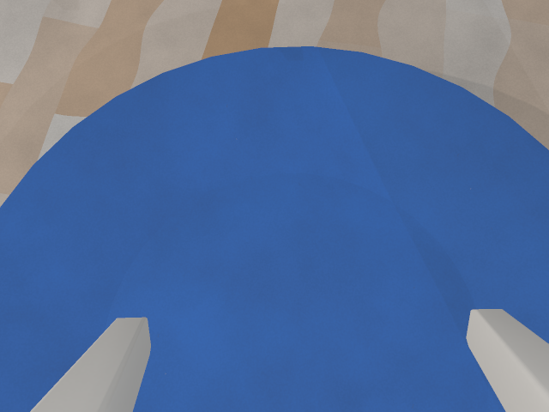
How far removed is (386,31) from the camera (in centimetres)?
23.9

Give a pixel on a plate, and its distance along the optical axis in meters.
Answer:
(279, 238), 0.202 meters

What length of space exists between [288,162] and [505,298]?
0.104 m

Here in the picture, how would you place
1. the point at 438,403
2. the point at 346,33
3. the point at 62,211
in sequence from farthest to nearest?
the point at 346,33 > the point at 62,211 > the point at 438,403

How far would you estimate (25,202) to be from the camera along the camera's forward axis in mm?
197

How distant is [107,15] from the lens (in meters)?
0.250

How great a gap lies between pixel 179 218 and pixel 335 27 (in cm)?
12.4

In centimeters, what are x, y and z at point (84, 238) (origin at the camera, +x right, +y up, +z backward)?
(-7.9, -1.3, -19.9)

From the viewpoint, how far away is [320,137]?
211mm

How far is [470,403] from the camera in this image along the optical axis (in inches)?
7.03

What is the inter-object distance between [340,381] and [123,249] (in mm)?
103

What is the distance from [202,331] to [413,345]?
83 mm

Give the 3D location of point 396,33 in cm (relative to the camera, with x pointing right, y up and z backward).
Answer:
(6.1, 8.6, -23.9)

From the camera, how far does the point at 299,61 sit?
21.4cm

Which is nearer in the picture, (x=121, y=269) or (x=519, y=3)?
(x=121, y=269)

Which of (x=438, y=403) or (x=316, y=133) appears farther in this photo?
(x=316, y=133)

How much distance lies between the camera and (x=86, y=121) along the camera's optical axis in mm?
207

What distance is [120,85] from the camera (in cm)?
23.5
